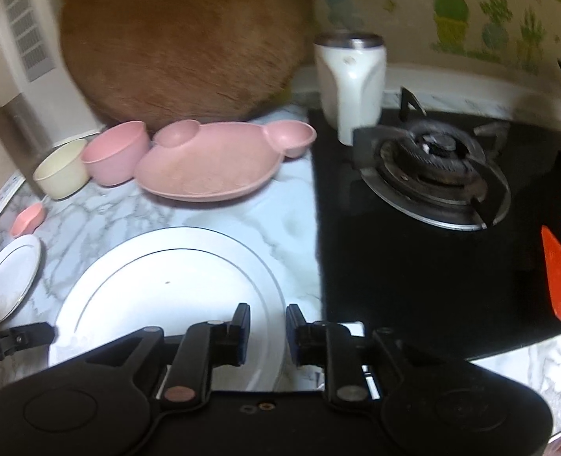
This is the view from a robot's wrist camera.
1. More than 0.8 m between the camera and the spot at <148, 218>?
No
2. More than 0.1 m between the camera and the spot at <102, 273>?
Yes
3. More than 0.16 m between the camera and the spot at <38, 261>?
Yes
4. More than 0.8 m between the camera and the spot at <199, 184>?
No
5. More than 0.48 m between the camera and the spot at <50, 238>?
No
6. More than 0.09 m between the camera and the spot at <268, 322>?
Yes
